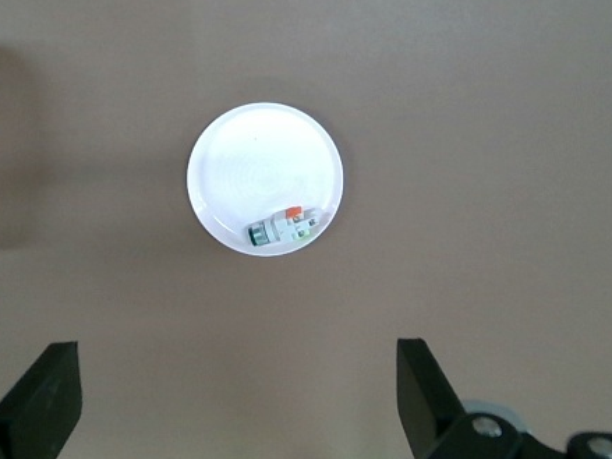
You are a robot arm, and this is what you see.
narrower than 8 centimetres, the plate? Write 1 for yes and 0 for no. 0
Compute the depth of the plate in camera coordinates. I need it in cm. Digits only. 65.1
